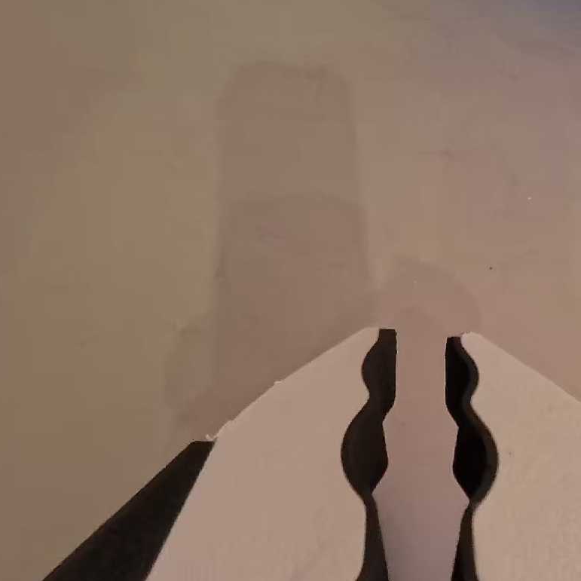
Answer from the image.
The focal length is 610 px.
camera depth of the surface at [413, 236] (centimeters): 21.8
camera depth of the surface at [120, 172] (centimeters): 22.3
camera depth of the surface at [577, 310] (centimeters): 20.3
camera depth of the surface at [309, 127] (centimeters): 24.4
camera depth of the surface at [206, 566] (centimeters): 7.3
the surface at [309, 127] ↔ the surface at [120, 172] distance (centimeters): 6.9
